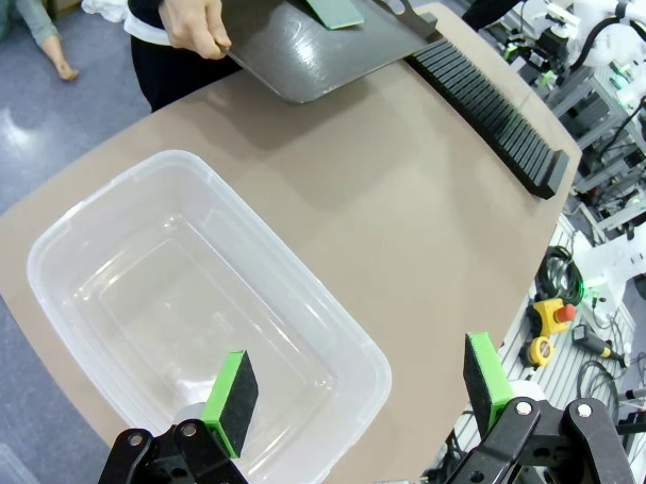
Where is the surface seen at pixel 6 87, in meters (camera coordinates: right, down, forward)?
(-1.518, -0.744, 1.294)

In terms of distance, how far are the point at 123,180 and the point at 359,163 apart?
0.354 m

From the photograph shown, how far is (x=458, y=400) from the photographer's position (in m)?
0.490

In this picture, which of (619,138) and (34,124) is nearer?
(34,124)

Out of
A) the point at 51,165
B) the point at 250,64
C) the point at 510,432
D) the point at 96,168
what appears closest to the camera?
the point at 510,432

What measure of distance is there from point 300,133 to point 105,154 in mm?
280

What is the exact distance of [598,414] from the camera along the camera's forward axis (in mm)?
80

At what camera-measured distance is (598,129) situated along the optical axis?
2.002 metres

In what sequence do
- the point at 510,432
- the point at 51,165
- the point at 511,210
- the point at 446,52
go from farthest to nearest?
1. the point at 51,165
2. the point at 446,52
3. the point at 511,210
4. the point at 510,432

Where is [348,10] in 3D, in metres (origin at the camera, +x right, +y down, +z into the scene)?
(0.045, -0.405, 0.591)

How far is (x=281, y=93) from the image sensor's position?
457 mm

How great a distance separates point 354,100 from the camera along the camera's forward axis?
63.2cm

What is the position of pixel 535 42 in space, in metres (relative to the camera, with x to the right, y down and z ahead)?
(0.474, -0.444, 0.686)

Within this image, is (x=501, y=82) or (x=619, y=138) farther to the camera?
(x=619, y=138)

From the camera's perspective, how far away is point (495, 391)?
0.101 metres

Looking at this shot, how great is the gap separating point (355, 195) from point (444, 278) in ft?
0.594

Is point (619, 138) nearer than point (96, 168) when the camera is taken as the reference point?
No

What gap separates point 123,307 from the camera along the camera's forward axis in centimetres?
38.3

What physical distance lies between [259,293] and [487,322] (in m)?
0.359

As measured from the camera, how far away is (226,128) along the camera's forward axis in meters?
0.516

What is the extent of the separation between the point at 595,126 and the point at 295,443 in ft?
9.713

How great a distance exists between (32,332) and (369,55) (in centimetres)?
60.5

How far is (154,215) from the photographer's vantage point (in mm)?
424
